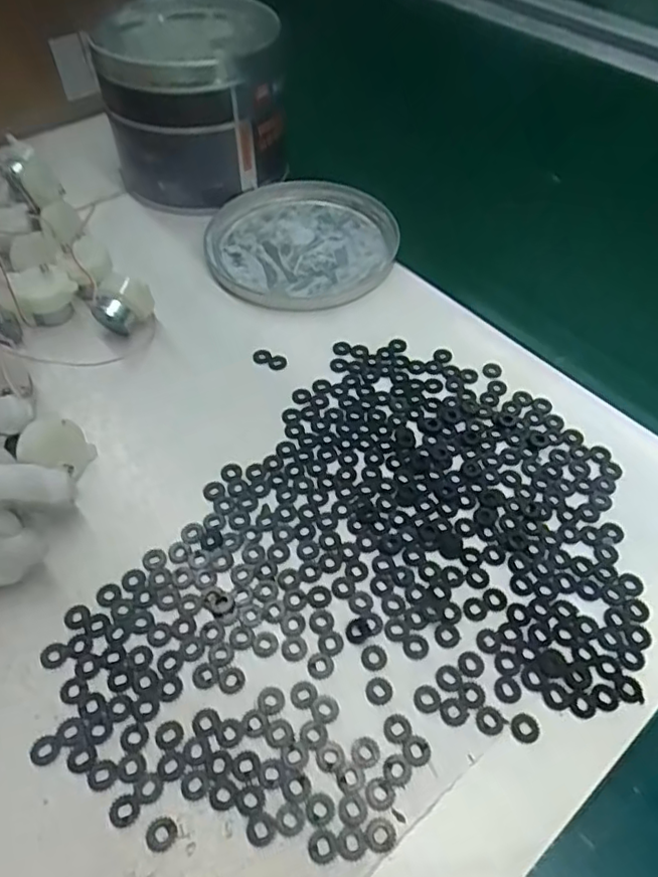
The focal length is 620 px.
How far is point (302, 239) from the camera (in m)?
0.43
